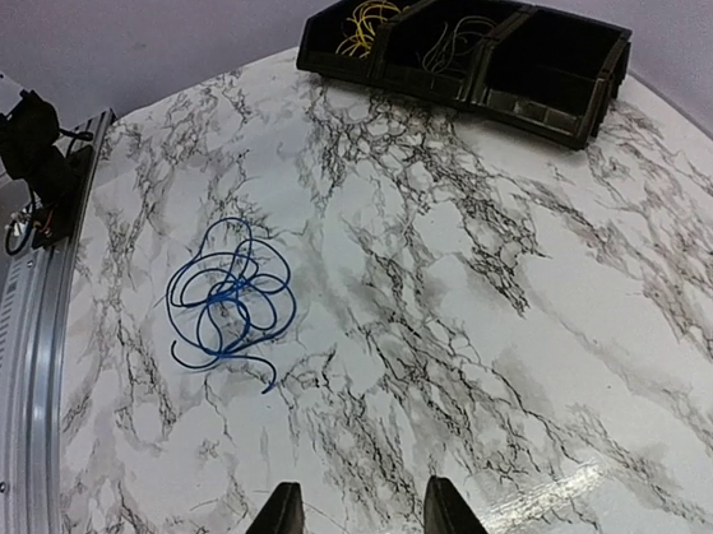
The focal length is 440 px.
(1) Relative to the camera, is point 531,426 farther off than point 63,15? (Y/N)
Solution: N
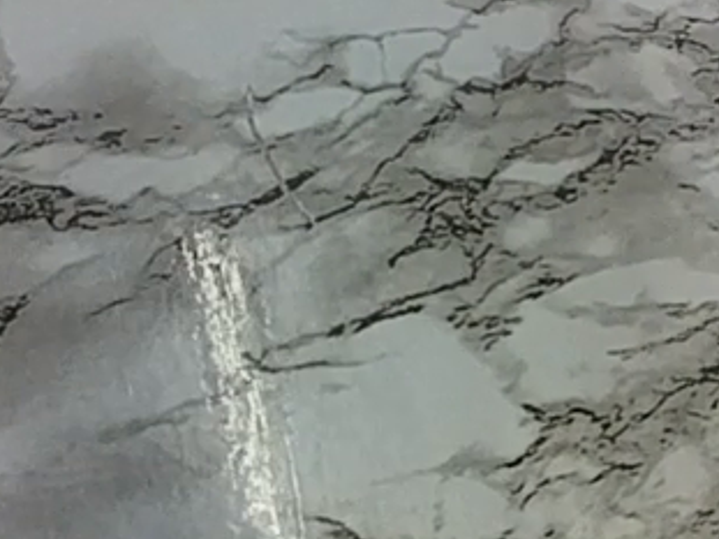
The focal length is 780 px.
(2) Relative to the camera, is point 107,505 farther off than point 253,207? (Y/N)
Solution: N
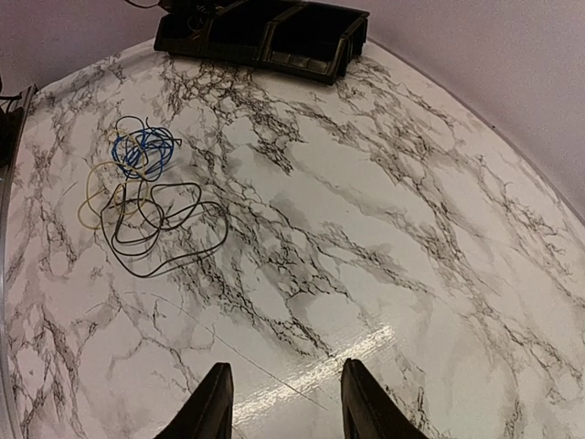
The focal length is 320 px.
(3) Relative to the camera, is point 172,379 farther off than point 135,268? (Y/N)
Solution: N
